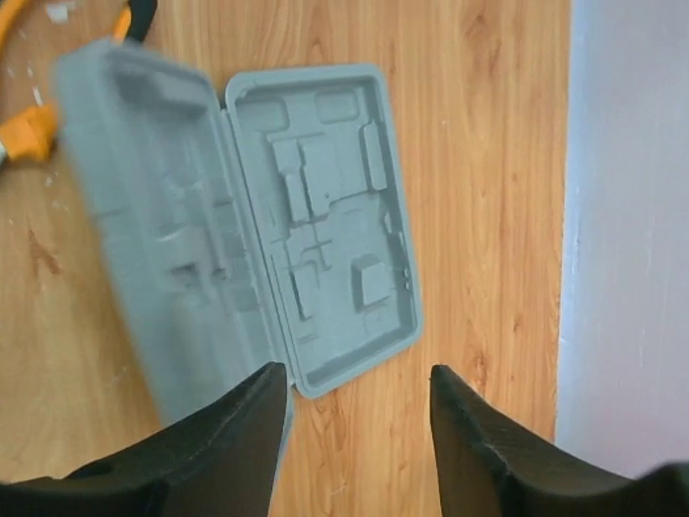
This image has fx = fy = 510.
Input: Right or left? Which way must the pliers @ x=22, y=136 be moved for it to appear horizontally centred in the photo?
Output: Right.
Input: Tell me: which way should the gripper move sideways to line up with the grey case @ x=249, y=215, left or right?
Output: Left.
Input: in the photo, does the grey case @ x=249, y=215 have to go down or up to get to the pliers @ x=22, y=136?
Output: Up.
